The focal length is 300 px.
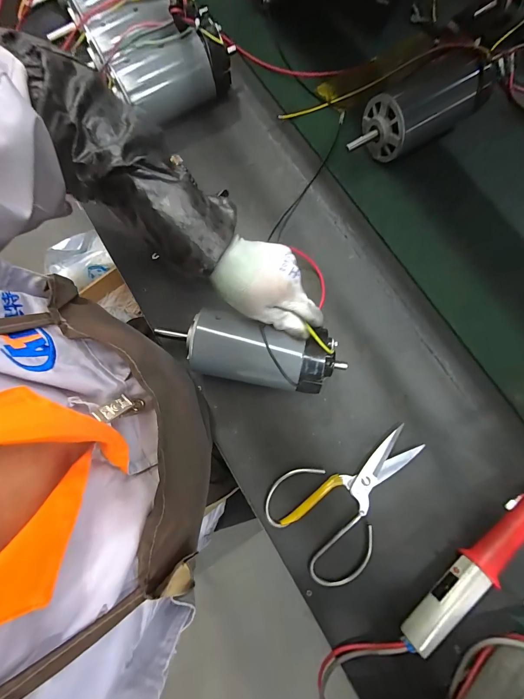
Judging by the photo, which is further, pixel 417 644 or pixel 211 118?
pixel 211 118

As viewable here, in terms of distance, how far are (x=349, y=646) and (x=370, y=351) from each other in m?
0.34

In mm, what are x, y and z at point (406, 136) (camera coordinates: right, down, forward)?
(198, -291, 416)

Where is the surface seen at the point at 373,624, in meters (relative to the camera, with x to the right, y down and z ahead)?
(0.124, 0.305, 0.338)

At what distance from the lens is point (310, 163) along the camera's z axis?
1.495 feet

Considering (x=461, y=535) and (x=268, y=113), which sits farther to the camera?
(x=268, y=113)

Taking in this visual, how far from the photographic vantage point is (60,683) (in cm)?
14.1

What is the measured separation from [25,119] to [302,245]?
0.31 metres

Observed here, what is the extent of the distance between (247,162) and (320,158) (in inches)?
4.29

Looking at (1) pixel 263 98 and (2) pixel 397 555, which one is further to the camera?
(1) pixel 263 98

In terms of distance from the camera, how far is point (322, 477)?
37.6cm

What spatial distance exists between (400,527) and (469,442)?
0.438 feet

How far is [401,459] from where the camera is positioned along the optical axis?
1.219 feet

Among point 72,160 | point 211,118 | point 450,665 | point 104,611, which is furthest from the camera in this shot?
point 211,118

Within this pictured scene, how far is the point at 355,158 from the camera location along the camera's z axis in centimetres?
45.5

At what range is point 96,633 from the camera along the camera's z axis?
159 millimetres

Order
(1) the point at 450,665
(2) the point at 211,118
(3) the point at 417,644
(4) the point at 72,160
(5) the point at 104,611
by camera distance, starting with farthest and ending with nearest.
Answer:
1. (2) the point at 211,118
2. (1) the point at 450,665
3. (3) the point at 417,644
4. (4) the point at 72,160
5. (5) the point at 104,611

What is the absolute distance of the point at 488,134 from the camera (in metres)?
0.47

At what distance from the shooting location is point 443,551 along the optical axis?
35.5 cm

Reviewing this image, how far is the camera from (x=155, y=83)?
42.8 cm

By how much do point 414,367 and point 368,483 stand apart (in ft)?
0.52

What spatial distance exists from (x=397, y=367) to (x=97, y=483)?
35.4 cm

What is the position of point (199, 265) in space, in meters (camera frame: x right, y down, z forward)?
(-0.060, -0.082, 0.295)
